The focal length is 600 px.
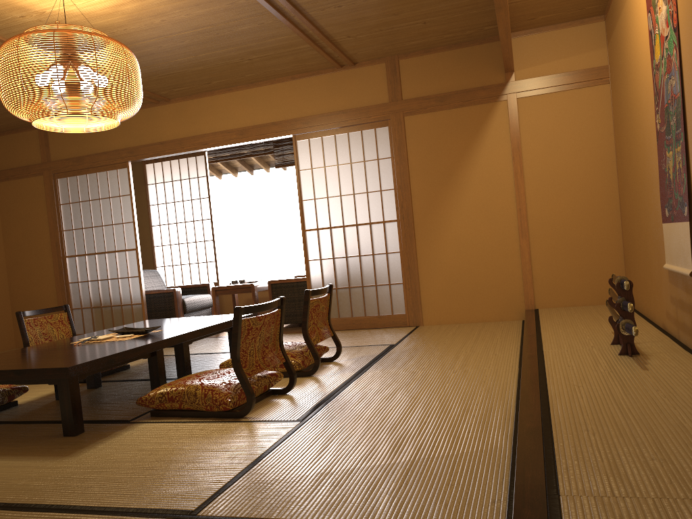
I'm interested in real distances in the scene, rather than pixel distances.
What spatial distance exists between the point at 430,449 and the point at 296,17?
3.40 meters

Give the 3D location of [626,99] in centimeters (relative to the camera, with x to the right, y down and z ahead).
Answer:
(202, -124, 432)

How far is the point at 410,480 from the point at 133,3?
3.50 meters

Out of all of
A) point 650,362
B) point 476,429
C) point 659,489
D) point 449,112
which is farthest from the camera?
point 449,112

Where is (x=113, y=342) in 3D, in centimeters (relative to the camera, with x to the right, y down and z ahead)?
(-137, 42, 352)

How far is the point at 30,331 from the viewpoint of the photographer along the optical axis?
15.0ft

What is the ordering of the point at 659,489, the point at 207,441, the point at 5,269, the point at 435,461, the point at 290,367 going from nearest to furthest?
the point at 659,489 < the point at 435,461 < the point at 207,441 < the point at 290,367 < the point at 5,269

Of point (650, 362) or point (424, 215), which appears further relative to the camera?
point (424, 215)

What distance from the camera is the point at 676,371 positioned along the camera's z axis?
2637mm

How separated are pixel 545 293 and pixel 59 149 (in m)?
5.35

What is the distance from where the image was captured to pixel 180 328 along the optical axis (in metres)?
4.00

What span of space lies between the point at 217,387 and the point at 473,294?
3.03 m

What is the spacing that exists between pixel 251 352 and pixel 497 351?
180 cm

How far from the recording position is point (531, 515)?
56.1 inches

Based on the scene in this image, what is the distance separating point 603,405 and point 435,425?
0.66m

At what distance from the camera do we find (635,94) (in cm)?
395

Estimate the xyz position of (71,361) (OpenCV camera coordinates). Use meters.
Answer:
(-1.32, 0.44, 2.90)

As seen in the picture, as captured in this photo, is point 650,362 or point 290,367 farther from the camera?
point 290,367

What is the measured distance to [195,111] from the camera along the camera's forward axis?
613 cm

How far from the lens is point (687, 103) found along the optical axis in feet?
9.03

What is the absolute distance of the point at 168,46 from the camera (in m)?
4.72

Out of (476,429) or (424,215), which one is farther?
(424,215)

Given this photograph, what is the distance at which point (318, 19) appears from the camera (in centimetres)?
448
